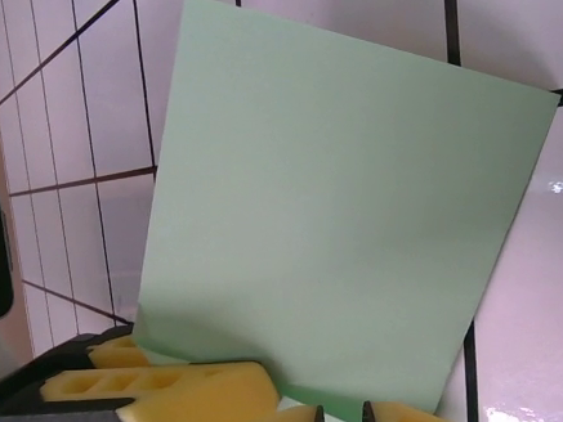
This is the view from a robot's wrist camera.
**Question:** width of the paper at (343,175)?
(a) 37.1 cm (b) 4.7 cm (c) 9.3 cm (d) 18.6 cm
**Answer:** c

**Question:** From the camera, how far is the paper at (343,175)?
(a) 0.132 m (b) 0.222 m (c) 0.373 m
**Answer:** a

